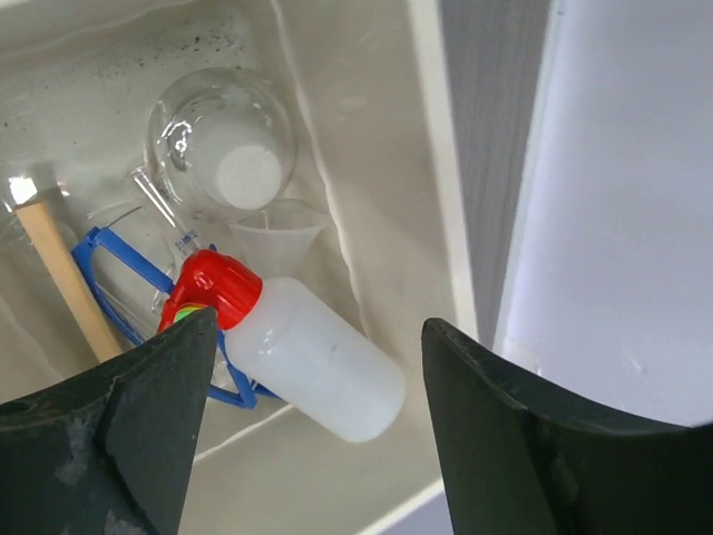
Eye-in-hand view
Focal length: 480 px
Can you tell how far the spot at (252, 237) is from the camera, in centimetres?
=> The distance from the camera to the spot at (252, 237) is 26.1cm.
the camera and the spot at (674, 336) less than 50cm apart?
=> yes
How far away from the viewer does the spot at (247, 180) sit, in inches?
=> The z-distance from the camera to the spot at (247, 180) is 8.0in.
